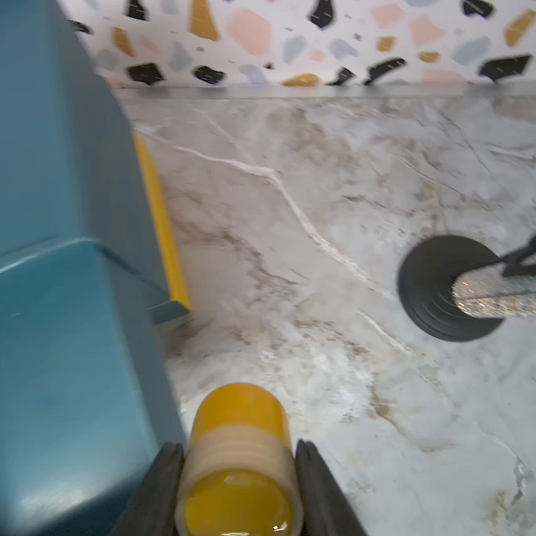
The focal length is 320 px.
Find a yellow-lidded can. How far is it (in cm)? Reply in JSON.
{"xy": [238, 515], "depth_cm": 7.4}
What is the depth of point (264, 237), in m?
0.400
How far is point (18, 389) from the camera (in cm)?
23.3
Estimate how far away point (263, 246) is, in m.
0.397
